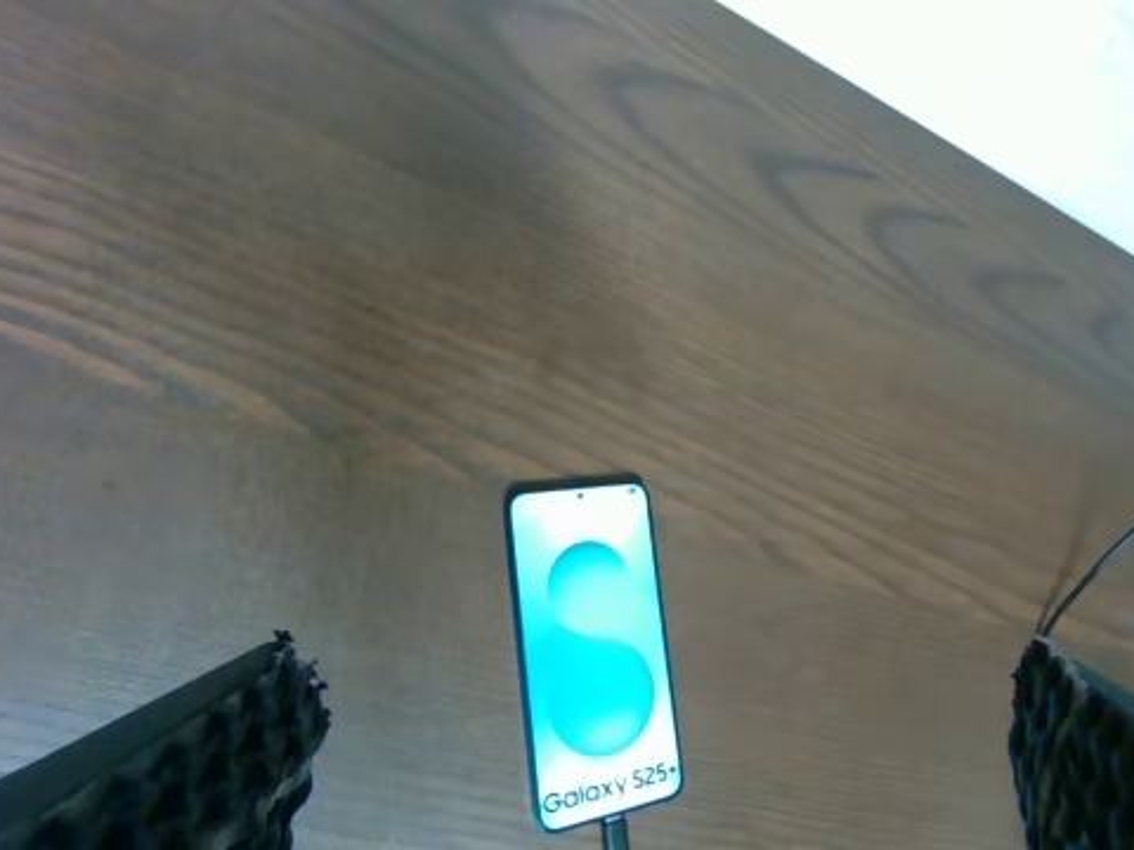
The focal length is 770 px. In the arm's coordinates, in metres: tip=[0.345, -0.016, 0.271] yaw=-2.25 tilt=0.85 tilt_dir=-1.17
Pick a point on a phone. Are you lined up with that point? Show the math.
Phone: at (587, 591)
Going straight down, the gripper lands at: (368, 649)
Error right in the image ~ 0.096 m
Error up in the image ~ 0.027 m
Image right, in the arm's axes = (cos(yaw), sin(yaw)) = (cos(-2.25), sin(-2.25)) = (-0.628, -0.778)
Image up, in the arm's axes = (-sin(yaw), cos(yaw)) = (0.778, -0.628)
Move = error right * image right + error up * image up = 0.096 * (-0.628, -0.778) + 0.027 * (0.778, -0.628) = (-0.039, -0.092) m
Target = tip + move = (0.345, -0.016) + (-0.039, -0.092) = (0.306, -0.108) m
Distance to move = sqrt((-0.039)**2 + (-0.092)**2) = 0.100 m
Lined up (within 0.02 m)? 0.100 >= 0.02, so no
